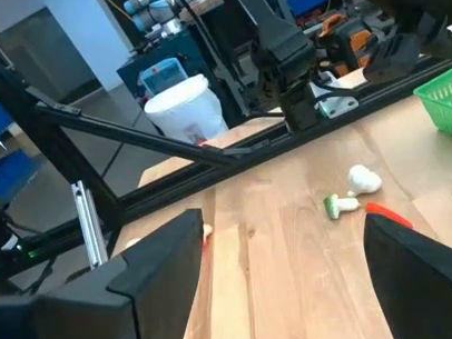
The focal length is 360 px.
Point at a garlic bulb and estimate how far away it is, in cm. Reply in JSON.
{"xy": [364, 179], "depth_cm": 40.2}
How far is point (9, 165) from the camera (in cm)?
363.7
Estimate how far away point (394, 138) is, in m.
0.475
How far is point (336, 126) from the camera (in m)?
0.561
